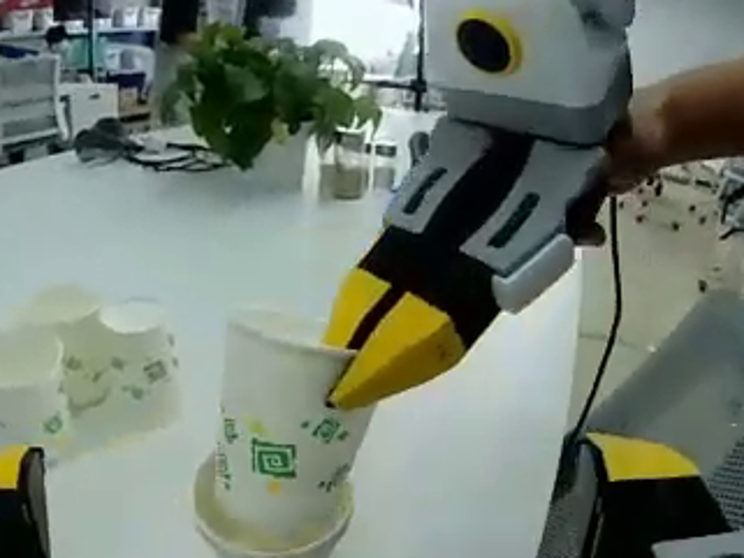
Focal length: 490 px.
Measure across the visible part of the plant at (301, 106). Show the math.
Real size ~ 38.5 cm
Edges: (170, 86), (378, 119)
Size in the image = sqrt((378 - 170)**2 + (119 - 86)**2) = 211 px
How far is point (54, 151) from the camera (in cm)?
279.9
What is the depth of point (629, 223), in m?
3.153
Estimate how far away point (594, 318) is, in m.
1.933
